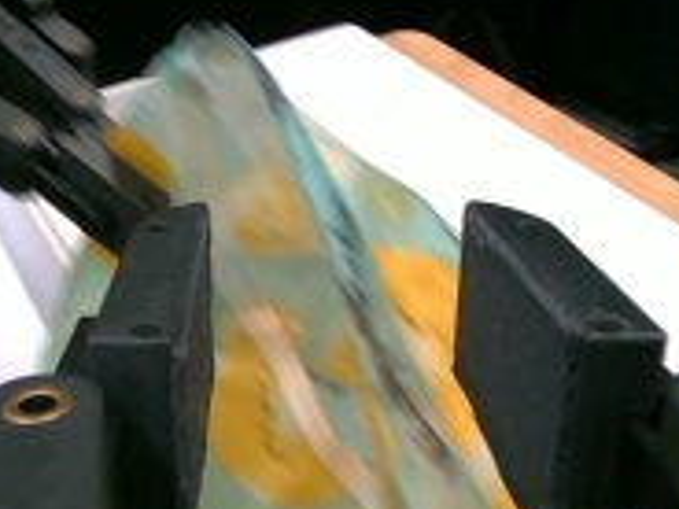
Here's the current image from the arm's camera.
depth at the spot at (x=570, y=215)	20.9in
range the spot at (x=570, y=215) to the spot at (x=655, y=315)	3.6in
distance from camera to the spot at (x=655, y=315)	18.4in
